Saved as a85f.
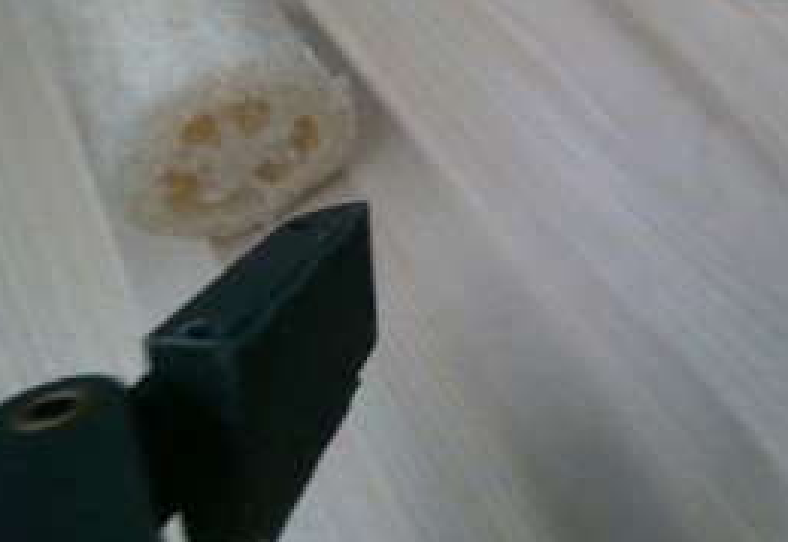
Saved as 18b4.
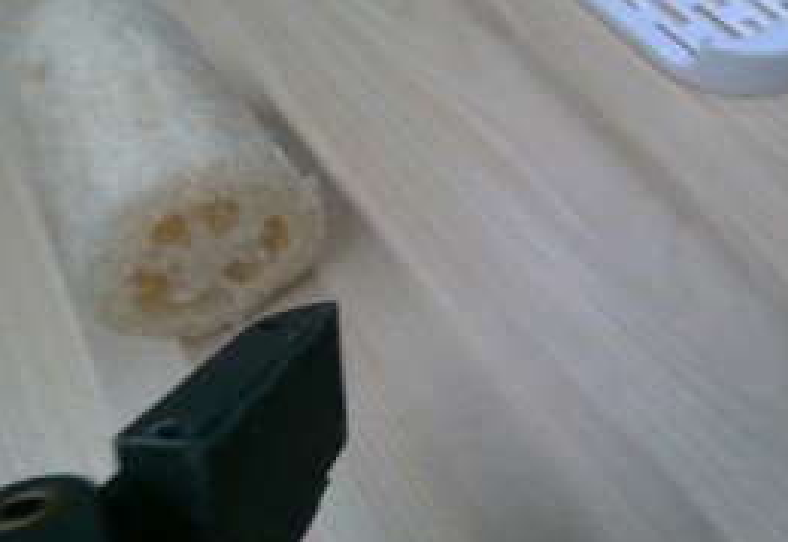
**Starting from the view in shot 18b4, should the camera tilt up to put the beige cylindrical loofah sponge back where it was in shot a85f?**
No.

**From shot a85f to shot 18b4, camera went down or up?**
Up.

